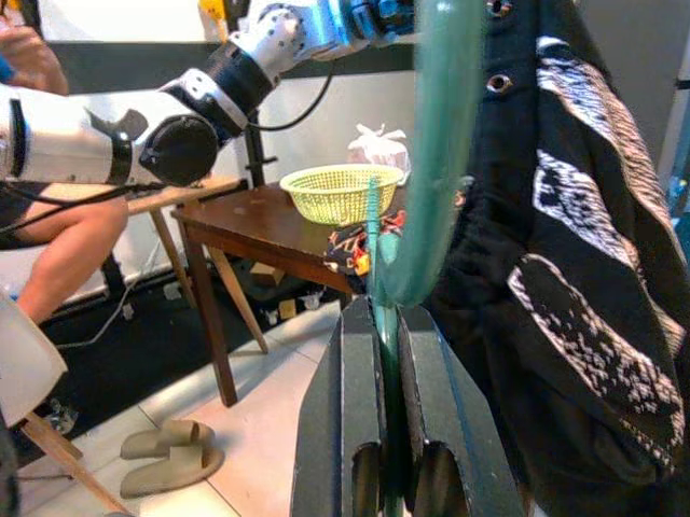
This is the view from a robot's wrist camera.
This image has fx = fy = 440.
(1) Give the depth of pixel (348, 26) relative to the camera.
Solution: Around 350 millimeters.
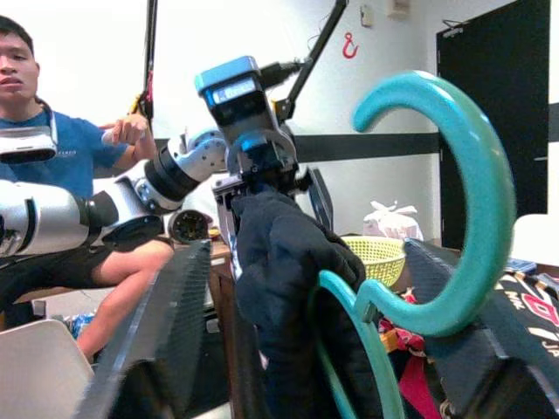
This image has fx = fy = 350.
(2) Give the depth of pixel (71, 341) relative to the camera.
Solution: Around 802 millimeters.
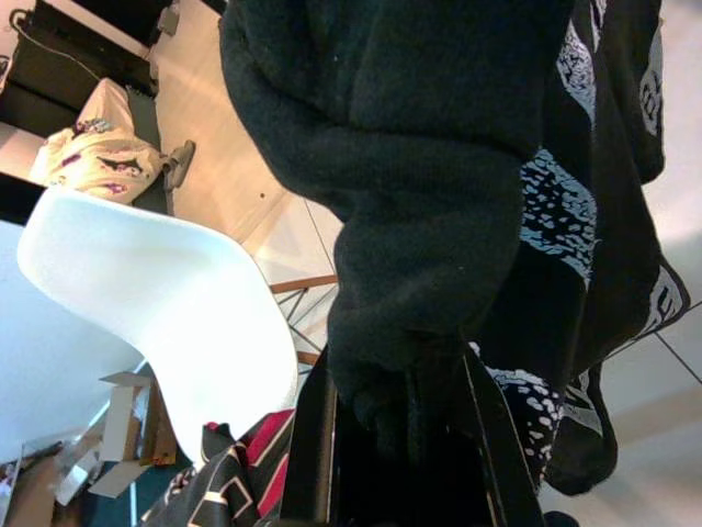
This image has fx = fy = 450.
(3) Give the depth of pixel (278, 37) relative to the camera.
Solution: Around 76 millimeters.
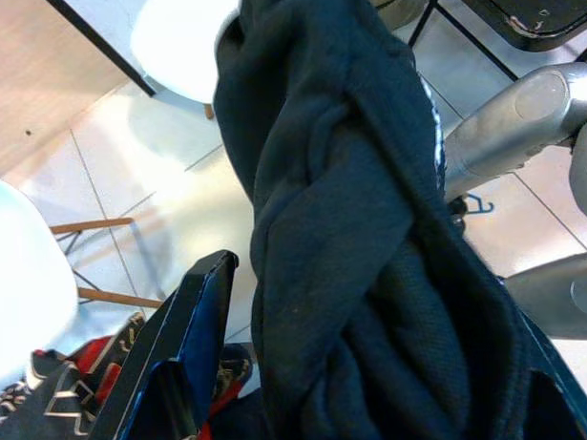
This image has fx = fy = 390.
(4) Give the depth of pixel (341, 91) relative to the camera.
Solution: Around 101 millimeters.
